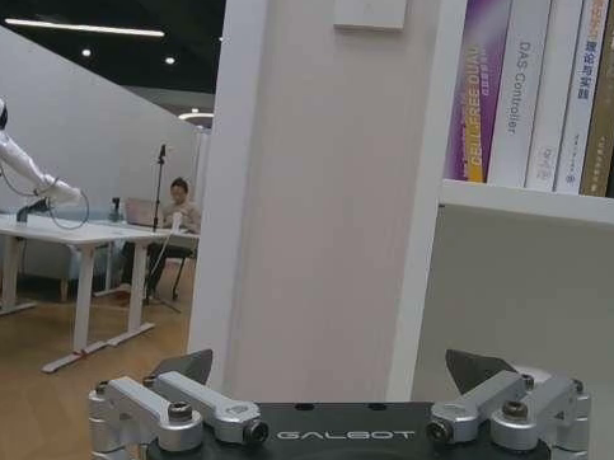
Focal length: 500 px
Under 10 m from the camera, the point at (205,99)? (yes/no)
yes
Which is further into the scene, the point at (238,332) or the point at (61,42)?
The point at (61,42) sits farther back.
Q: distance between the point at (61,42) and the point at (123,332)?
It's about 4.6 m.
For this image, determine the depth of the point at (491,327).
I'd say 0.6 m.
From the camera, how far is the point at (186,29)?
The depth is 6.2 m.
